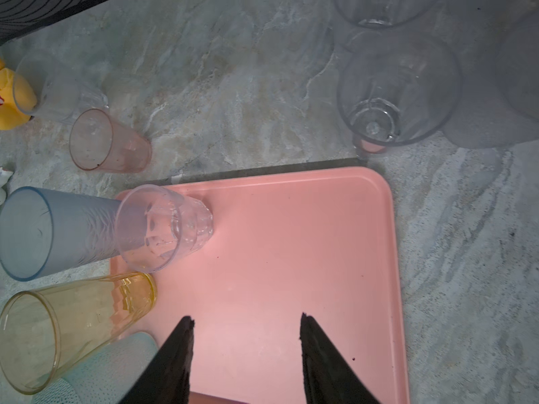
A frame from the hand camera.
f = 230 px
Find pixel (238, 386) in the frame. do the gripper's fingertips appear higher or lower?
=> higher
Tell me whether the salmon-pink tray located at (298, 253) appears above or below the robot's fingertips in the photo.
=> above
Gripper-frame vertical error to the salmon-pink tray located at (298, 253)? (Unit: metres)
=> down by 0.088 m
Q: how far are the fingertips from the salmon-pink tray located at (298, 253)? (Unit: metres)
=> about 0.188 m
